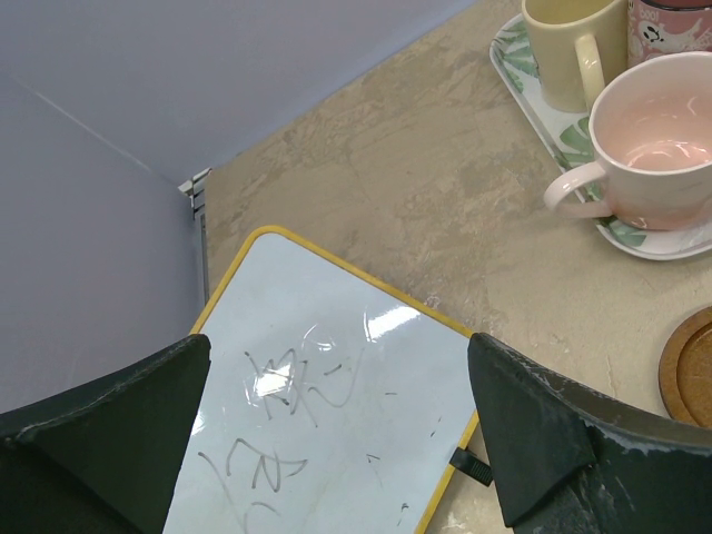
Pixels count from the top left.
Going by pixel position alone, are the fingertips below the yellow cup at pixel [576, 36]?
Yes.
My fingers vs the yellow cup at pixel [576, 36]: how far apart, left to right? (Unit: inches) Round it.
The lateral move that lines the hand up with the yellow cup at pixel [576, 36] is 7 inches to the right.
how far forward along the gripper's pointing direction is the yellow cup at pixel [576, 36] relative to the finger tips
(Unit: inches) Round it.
Along the tool axis, the yellow cup at pixel [576, 36] sits beyond the tool tip by 10 inches.
